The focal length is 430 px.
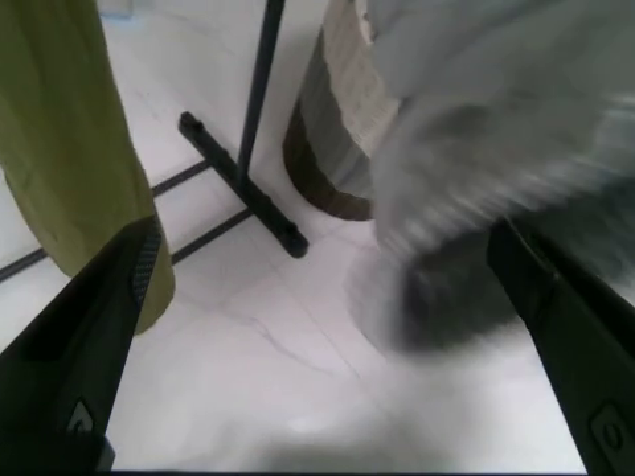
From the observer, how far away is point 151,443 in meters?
0.65

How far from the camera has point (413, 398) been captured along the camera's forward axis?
803 mm

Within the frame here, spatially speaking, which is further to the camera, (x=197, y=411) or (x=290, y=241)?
(x=290, y=241)

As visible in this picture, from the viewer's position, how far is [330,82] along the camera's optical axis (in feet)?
2.15

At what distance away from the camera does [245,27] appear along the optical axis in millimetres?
1130

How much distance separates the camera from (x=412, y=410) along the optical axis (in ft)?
2.60

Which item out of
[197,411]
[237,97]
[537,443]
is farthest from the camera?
[237,97]

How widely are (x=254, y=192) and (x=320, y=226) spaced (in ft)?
0.52

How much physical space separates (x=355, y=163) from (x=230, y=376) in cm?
41.6

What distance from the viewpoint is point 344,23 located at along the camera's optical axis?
571mm

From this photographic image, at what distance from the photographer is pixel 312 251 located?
34.79 inches

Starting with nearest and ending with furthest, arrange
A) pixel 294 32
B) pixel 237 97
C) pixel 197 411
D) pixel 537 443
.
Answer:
pixel 197 411, pixel 537 443, pixel 237 97, pixel 294 32

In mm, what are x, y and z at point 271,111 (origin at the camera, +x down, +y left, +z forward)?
(-301, 109, 1018)

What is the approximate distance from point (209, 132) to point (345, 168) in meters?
0.39

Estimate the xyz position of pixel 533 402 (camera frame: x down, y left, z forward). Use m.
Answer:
(0.323, -0.423, 0.862)

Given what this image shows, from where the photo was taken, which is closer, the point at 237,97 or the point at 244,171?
the point at 244,171

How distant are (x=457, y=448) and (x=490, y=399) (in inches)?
4.72

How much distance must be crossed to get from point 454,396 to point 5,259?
848mm

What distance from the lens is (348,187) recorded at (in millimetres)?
759

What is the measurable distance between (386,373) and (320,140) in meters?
0.44

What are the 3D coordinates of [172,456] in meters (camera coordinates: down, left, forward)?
(0.343, 0.226, 0.653)

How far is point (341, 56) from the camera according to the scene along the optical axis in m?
0.59

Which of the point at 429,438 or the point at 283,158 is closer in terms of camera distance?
the point at 429,438
